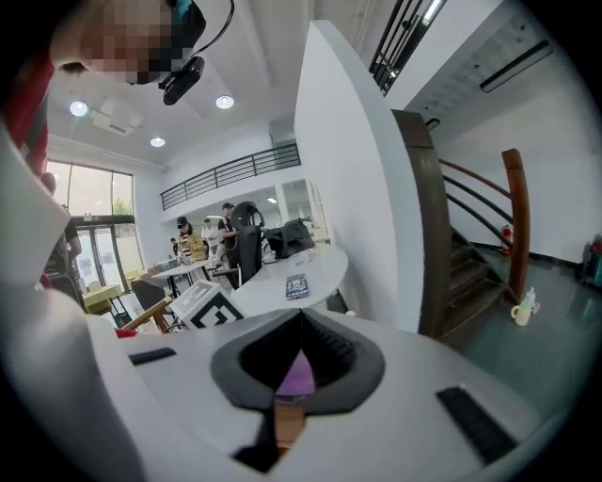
point [398, 121] depth (from camera)	0.32 m
point [373, 256] depth (from camera)	0.53 m
point [206, 151] depth (from camera)	4.04 m
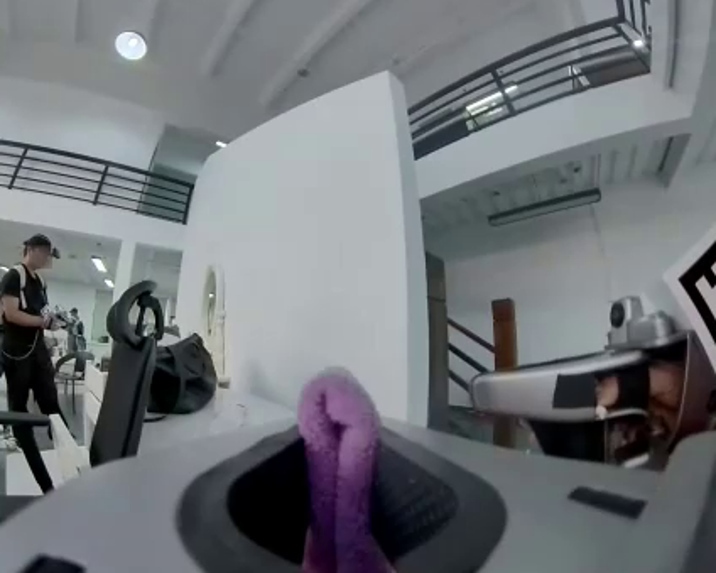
point [162, 213] depth (from camera)	3.33 m
point [272, 355] depth (from camera)	1.07 m
point [242, 71] depth (from camera)	3.71 m
